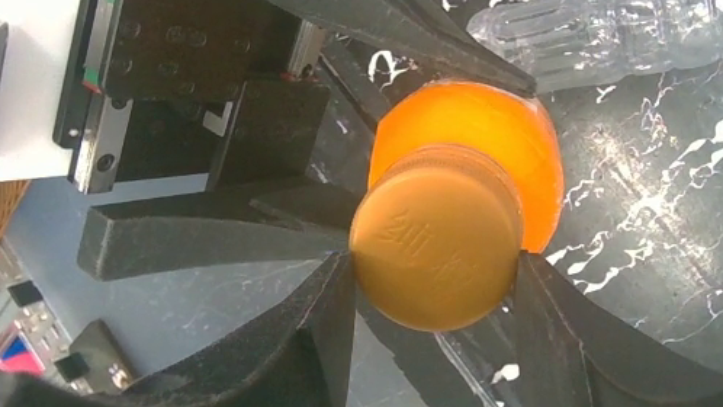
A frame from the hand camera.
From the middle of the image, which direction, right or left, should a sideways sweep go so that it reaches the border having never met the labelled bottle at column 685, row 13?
Left.

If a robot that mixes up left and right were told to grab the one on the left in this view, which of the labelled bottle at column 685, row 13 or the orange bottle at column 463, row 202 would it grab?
The labelled bottle.

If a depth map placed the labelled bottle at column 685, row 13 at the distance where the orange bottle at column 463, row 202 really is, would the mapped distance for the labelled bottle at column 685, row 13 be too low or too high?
Too low.

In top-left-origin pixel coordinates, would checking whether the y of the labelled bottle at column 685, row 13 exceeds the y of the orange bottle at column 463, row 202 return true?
No.

